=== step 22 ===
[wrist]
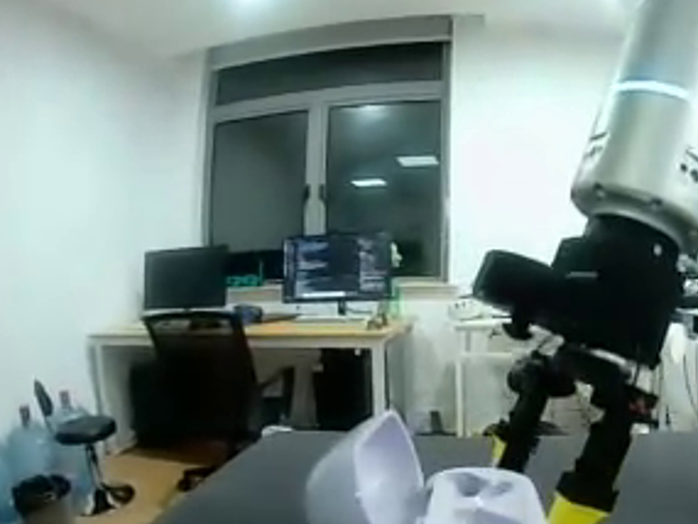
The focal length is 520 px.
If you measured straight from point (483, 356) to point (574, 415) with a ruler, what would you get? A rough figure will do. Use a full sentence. The Euclidean distance from point (483, 356) to point (574, 415) measures 0.5 m.
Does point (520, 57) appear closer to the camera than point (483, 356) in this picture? No.
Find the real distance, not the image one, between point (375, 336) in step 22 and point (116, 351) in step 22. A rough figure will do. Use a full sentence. Going straight from point (375, 336) in step 22 to point (116, 351) in step 22 covers 1.7 m.
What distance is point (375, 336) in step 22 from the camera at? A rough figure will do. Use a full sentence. Measured from the camera, point (375, 336) in step 22 is 2.1 m away.
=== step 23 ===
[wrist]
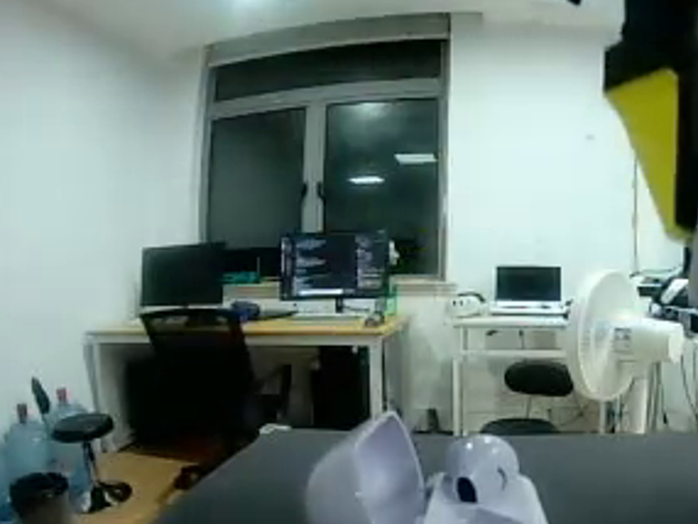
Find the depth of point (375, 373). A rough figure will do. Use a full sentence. Along the camera's viewing axis, point (375, 373) is 2.1 m out.
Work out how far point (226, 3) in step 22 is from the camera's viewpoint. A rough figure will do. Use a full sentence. The distance from the camera to point (226, 3) in step 22 is 2.7 m.
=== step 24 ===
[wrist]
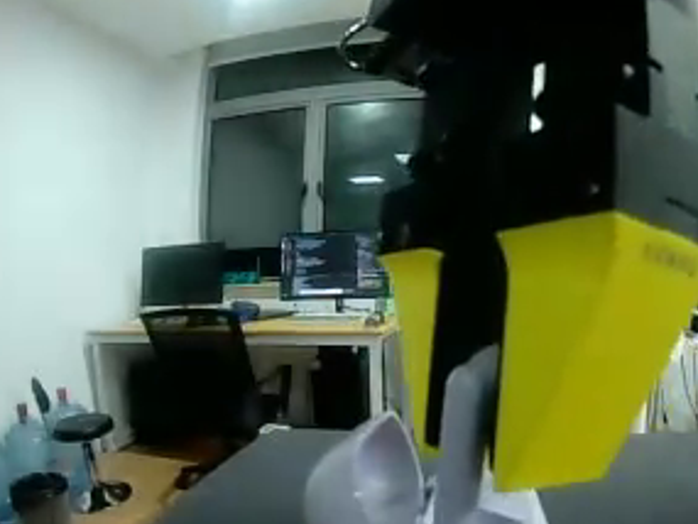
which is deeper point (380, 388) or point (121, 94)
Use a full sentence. Of point (380, 388) and point (121, 94), the one with the larger depth is point (121, 94).
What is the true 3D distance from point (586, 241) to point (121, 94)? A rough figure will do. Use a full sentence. Point (586, 241) and point (121, 94) sit about 3.4 m from each other.
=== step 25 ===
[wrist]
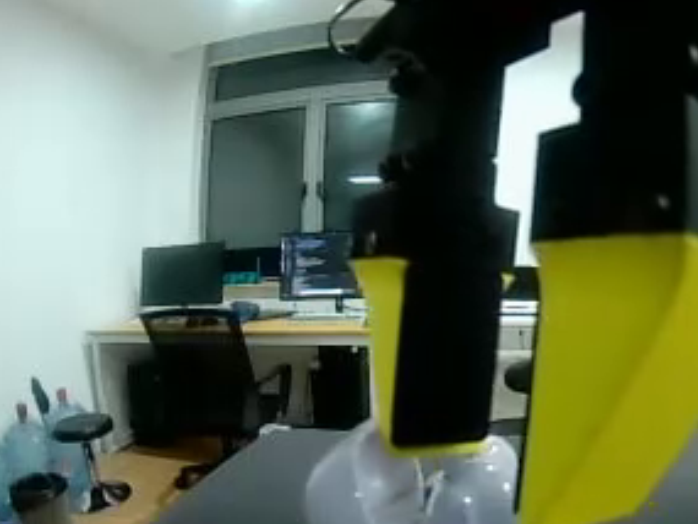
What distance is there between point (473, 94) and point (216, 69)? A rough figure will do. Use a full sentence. A straight line from point (473, 94) to point (216, 69) would be 3.8 m long.
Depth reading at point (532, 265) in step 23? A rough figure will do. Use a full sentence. Point (532, 265) in step 23 has a depth from the camera of 2.5 m.
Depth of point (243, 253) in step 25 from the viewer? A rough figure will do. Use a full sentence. The range from the camera to point (243, 253) in step 25 is 3.4 m.
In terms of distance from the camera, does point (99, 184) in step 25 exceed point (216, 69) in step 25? No.
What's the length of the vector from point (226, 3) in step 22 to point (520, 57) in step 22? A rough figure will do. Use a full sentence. distance from point (226, 3) in step 22 to point (520, 57) in step 22 is roughly 1.7 m
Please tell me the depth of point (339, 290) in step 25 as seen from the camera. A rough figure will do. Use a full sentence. The distance from the camera to point (339, 290) in step 25 is 2.7 m.
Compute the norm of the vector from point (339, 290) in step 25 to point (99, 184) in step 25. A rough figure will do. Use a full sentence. From point (339, 290) in step 25 to point (99, 184) in step 25 it is 1.6 m.
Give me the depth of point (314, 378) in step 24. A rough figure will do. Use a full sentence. Point (314, 378) in step 24 appears at a camera distance of 2.4 m.
